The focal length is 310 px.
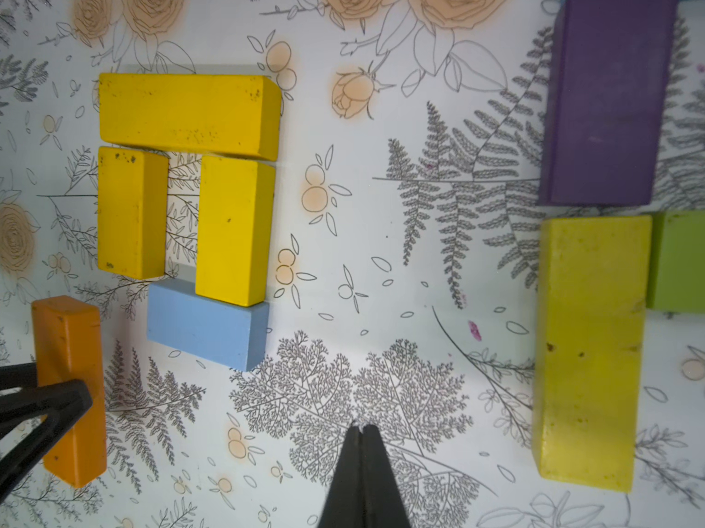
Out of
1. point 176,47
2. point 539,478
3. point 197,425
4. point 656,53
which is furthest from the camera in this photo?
point 197,425

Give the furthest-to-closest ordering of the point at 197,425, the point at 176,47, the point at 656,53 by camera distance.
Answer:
1. the point at 197,425
2. the point at 176,47
3. the point at 656,53

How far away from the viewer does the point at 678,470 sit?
11.2cm

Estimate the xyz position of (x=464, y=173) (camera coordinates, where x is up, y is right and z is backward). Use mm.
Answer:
(34, 45, -123)

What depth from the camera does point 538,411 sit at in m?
0.115

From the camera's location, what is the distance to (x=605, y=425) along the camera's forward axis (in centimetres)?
10.5

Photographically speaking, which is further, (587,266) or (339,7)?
(339,7)

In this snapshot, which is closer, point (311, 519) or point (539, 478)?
point (539, 478)

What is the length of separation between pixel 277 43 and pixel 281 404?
161 mm

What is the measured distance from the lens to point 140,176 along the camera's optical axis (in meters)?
0.152

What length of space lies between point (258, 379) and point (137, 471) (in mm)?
112

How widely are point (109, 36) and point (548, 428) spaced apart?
0.266 m

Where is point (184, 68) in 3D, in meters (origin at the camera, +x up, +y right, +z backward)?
(0.091, -0.083, -0.155)

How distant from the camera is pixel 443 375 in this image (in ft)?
0.438

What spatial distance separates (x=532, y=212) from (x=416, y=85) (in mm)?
65

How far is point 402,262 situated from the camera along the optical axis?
13.4 cm

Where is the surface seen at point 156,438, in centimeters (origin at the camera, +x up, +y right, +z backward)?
(-9.8, -11.7, -18.6)

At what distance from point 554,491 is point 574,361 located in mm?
60

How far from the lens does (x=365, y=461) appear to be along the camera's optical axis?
7.7cm

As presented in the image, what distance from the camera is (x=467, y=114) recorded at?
120mm

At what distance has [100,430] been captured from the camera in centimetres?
15.8

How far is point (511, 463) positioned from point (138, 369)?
20.4 cm

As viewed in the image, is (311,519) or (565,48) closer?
(565,48)
